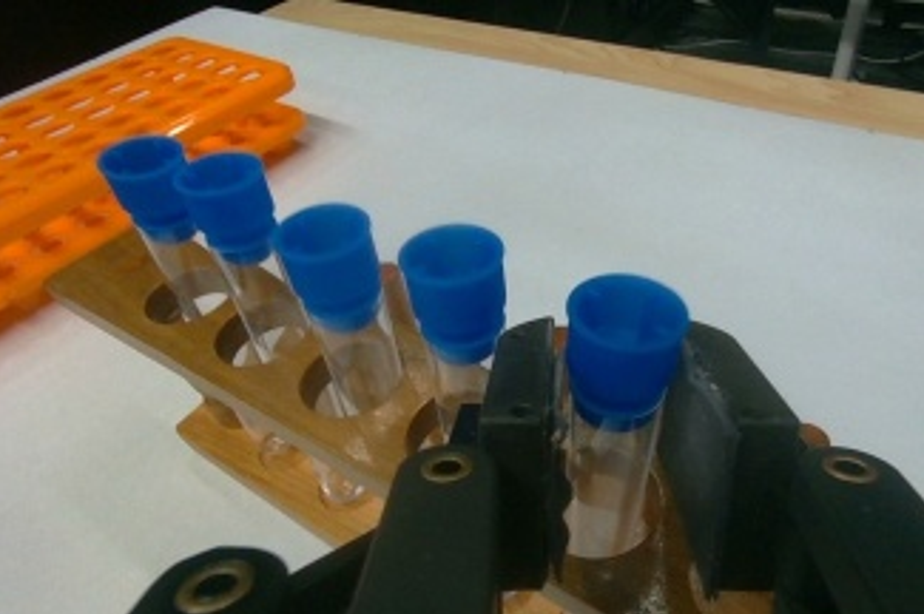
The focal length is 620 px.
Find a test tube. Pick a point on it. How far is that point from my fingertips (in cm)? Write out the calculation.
Where the fingertips would meet: pixel (599, 376), depth ~ 11.2 cm
Test tube: pixel (629, 316), depth ~ 8.6 cm
Ahead = object depth - fingertip depth = 8.6 - 11.2 = -2.6 cm
Right of the fingertips ~ 0.2 cm
Down from the fingertips ~ -1.0 cm
Straight-line distance = sqrt(ahead**2 + right**2 + down**2) = sqrt((-2.6)**2 + 0.2**2 + (-1.0)**2) = 2.8 cm
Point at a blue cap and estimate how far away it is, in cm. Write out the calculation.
Position in the image: (453, 254)
Opposite edges: (448, 225), (458, 361)
Size in pixels = sqrt((458 - 448)**2 + (361 - 225)**2) = 136 px
Actual size ~ 1.9 cm
Distance from the camera = focal length * actual size / size in pixels = 620 * 1.9 / 136 = 8.7 cm
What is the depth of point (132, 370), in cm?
26.4
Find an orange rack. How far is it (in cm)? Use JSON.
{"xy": [194, 92], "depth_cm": 34.1}
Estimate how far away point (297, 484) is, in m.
0.20
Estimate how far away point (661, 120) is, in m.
0.37
